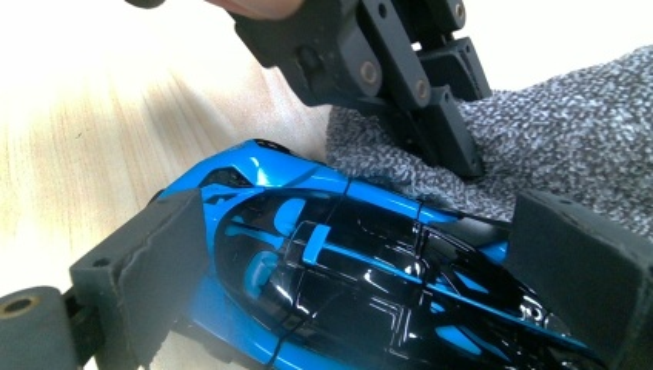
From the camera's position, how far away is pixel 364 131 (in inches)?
4.77

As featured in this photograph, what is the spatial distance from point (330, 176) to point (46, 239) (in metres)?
0.110

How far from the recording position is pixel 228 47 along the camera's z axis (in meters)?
0.182

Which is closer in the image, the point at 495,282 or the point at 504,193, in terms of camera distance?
the point at 495,282

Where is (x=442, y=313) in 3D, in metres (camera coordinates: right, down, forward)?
(0.029, 0.032, 0.084)

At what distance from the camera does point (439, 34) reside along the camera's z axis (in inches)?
4.40

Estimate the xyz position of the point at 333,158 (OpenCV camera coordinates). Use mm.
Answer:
(3, -10, 125)

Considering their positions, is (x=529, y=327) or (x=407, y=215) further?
(x=407, y=215)

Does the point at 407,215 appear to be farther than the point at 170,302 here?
Yes

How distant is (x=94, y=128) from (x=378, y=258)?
0.467ft

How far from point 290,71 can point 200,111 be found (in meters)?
0.092

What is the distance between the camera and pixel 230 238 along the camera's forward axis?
9.1 centimetres

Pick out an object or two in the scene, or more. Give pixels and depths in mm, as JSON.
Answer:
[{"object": "glossy blue-and-black toy car", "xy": [324, 270], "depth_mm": 89}]

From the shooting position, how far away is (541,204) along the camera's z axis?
6.9 cm

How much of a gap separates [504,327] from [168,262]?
0.251 ft

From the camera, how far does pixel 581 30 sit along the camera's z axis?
19.1cm

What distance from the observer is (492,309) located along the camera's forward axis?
7.8 centimetres

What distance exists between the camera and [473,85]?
113 millimetres
